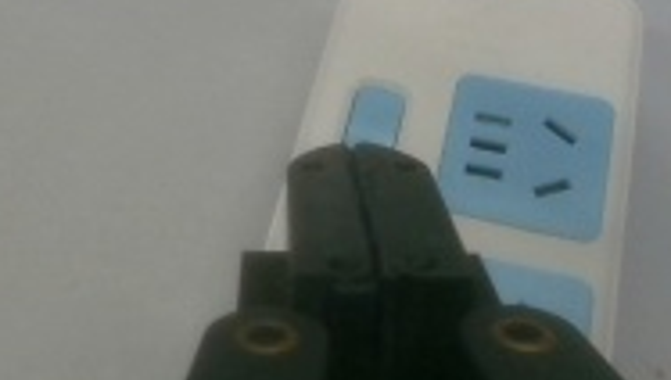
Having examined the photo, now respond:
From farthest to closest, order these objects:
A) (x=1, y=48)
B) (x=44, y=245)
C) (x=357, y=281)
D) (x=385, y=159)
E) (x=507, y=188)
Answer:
(x=1, y=48), (x=44, y=245), (x=507, y=188), (x=385, y=159), (x=357, y=281)

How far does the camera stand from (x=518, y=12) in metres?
0.186

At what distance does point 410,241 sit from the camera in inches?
3.34

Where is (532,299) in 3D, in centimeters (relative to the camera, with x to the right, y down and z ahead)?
(3.8, 2.1, 15.7)

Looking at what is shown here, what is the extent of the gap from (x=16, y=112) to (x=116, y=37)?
35 mm

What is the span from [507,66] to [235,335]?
0.125 m

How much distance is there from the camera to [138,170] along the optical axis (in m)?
0.202

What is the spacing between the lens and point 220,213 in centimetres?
19.7

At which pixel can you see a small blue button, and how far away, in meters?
(378, 112), 0.175 meters

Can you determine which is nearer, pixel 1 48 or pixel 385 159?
pixel 385 159

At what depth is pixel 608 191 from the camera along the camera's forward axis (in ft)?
0.545

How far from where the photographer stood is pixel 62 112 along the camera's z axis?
0.683 ft

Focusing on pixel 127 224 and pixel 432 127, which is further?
pixel 127 224

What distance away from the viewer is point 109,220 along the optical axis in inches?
7.73

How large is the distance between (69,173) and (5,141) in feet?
0.071

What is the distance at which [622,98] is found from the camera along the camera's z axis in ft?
0.574

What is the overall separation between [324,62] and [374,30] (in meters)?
0.015

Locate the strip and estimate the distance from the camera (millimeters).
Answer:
(536, 30), 183 millimeters

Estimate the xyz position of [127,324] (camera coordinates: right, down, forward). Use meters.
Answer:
(-0.050, 0.032, 0.186)
